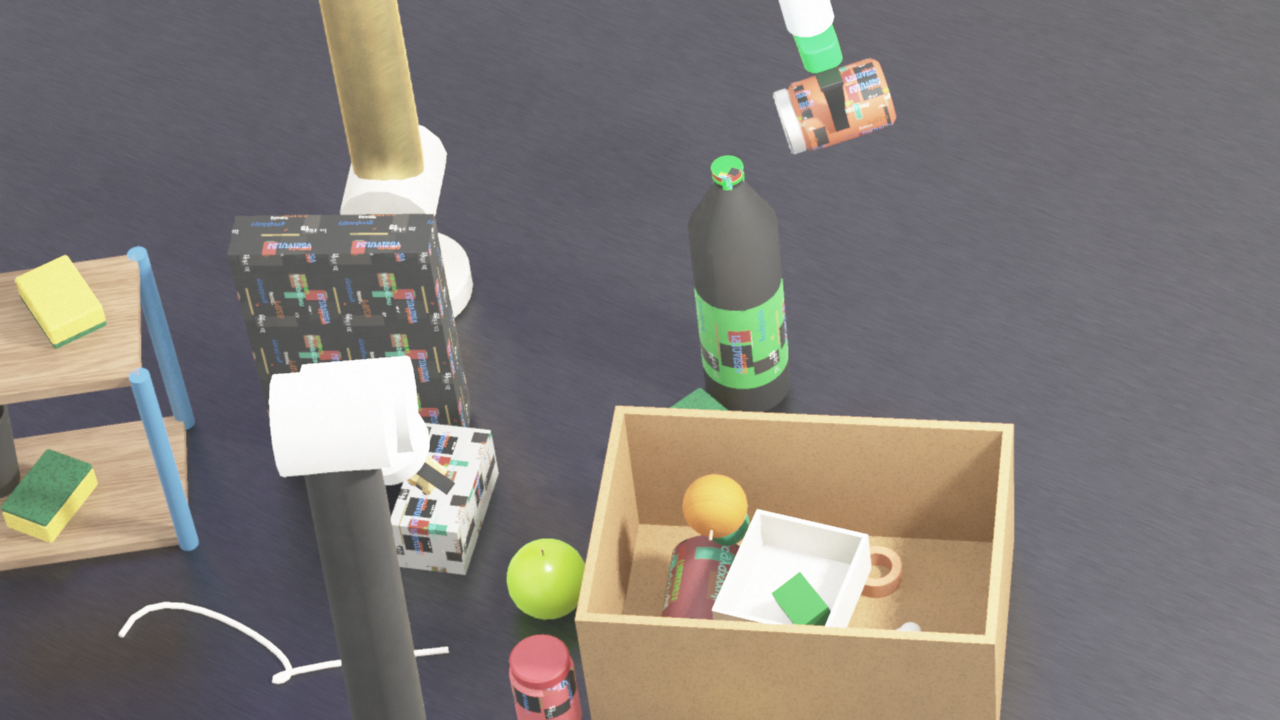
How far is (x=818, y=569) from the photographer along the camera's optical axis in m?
3.123

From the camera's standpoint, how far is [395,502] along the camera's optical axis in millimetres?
3331

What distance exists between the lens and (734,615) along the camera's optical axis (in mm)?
3038

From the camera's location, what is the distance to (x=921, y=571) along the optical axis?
10.527 feet

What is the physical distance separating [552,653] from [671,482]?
0.251 metres

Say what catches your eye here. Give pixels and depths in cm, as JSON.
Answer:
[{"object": "sponge", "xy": [49, 495], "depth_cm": 331.9}, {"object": "jar", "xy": [815, 113], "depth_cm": 322.6}]

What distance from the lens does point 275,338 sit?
3.265 meters

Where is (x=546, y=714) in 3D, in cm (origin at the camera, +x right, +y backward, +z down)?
(-8.7, -307.3, 33.0)

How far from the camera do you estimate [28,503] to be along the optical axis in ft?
10.874

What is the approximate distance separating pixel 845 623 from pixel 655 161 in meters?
0.748

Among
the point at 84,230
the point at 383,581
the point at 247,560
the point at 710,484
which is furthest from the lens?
the point at 84,230

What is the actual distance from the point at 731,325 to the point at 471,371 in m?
0.321

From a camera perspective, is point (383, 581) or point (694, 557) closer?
point (383, 581)

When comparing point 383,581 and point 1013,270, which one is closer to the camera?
point 383,581

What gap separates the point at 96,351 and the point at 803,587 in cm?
71.6

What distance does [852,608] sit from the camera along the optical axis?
121.43 inches

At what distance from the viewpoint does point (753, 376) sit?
3327mm

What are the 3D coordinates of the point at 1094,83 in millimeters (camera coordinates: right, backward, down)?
(504, -3653, -306)
